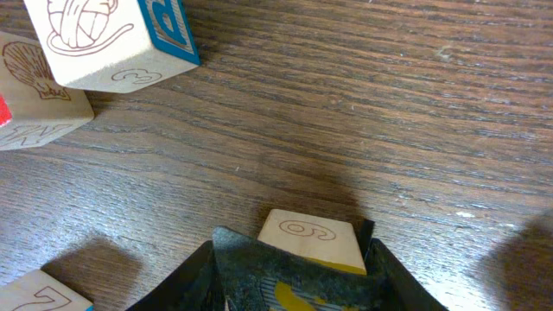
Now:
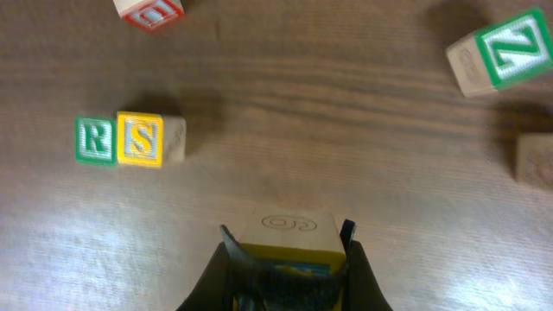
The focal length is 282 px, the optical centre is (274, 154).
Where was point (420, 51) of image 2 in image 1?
out of view
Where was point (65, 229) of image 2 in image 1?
out of view
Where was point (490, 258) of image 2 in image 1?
out of view
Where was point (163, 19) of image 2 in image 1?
out of view
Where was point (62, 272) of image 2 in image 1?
out of view
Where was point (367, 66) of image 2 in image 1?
out of view
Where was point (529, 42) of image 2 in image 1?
out of view
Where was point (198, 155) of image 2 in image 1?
out of view
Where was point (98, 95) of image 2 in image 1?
out of view
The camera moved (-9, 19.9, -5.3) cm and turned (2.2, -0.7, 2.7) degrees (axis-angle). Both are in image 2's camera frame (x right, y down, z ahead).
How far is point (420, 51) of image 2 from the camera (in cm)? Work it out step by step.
Same point in image 1: out of view, so can't triangulate
Depth by eye ~ 17.1 cm
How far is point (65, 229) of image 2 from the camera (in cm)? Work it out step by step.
Same point in image 1: out of view, so can't triangulate
Depth by eye ~ 22.4 cm
